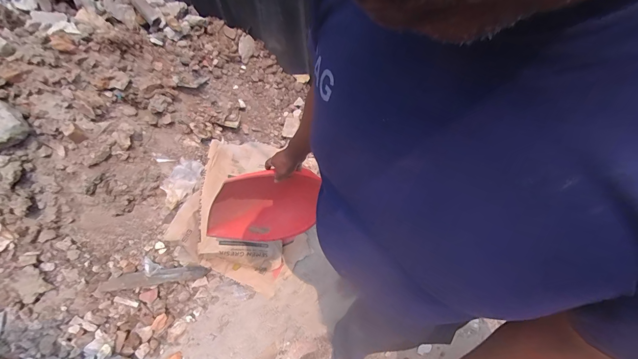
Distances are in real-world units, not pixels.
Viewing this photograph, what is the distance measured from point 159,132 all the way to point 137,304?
2.699 feet

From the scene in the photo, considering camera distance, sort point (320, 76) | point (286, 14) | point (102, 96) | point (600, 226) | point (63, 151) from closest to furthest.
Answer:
point (600, 226) < point (320, 76) < point (63, 151) < point (102, 96) < point (286, 14)

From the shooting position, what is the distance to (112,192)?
4.253 feet

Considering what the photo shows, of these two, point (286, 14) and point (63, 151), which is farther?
point (286, 14)

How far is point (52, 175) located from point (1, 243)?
13.01 inches

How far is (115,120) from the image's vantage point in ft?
4.38

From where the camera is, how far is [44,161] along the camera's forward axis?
117.2 centimetres

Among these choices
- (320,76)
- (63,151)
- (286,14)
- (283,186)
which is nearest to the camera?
(320,76)

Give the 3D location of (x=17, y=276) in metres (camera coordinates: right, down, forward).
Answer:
(-1.184, 0.381, 1.143)

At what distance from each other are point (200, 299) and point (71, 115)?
38.11 inches

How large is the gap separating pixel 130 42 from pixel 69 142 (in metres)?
0.55

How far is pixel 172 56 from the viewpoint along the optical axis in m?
1.50

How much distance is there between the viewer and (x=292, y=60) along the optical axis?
179.1 cm

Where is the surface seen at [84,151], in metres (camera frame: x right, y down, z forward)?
(-0.956, -0.115, 1.184)

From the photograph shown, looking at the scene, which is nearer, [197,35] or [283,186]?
[283,186]

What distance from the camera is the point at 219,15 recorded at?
1.74 metres

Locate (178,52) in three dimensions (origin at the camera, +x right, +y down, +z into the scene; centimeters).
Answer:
(-73.8, -66.6, 152.7)

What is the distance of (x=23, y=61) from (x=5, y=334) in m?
1.06

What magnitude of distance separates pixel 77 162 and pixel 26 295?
0.56 meters

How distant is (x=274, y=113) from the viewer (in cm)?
181.2

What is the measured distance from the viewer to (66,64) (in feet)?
3.92

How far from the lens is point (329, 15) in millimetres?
284

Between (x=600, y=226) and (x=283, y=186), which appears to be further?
(x=283, y=186)
